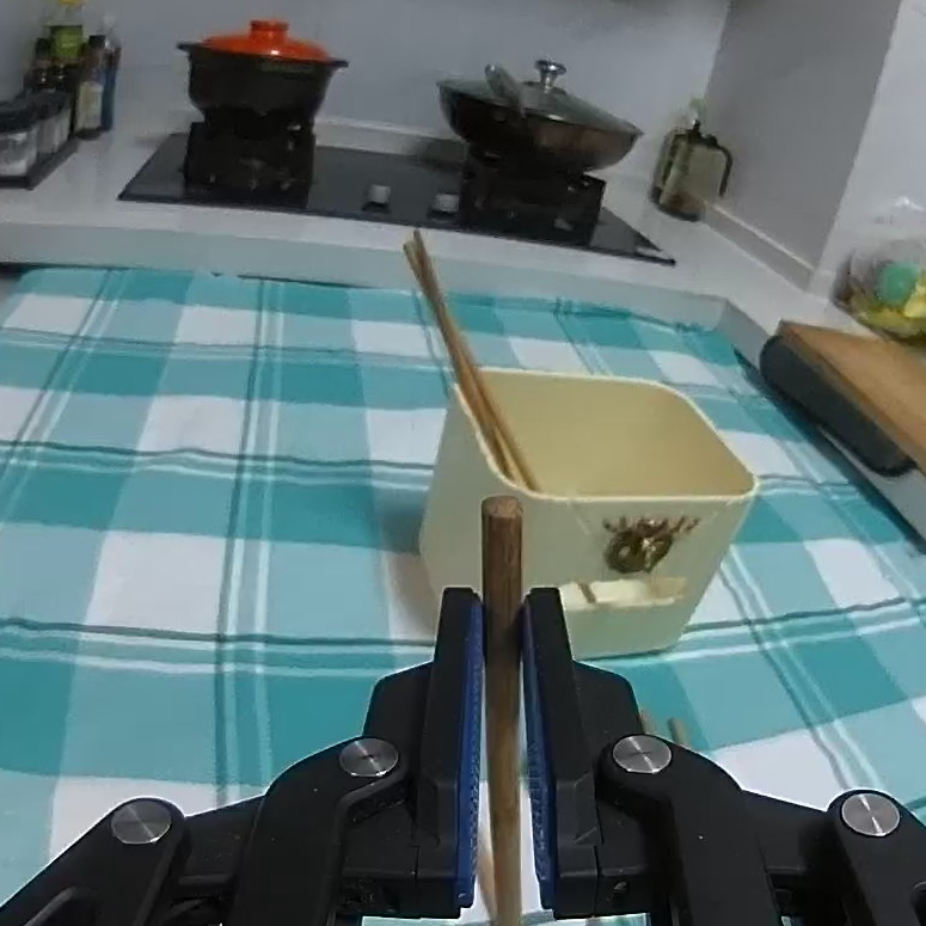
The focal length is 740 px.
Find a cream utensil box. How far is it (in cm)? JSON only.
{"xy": [642, 508], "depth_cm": 36.1}
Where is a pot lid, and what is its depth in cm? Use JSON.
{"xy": [263, 38], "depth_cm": 87.9}
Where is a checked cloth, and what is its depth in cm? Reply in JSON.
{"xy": [130, 562], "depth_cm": 39.8}
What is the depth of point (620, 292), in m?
0.91
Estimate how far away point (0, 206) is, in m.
0.69
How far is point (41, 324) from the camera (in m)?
0.60
